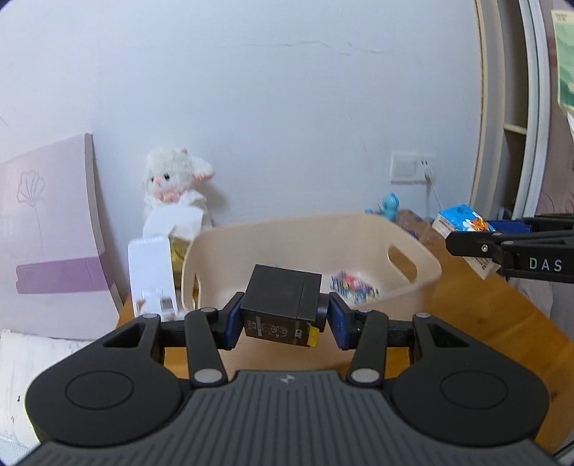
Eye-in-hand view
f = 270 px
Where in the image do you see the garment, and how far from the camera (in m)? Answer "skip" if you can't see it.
skip

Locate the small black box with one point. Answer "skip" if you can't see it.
x=282, y=305

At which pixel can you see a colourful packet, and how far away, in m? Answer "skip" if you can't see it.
x=353, y=287, 0.406 m

